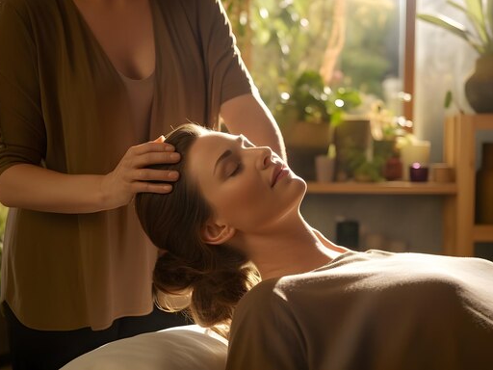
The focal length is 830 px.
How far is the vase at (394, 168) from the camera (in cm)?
363.7
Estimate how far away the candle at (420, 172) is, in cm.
361.3
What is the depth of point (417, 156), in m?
3.708
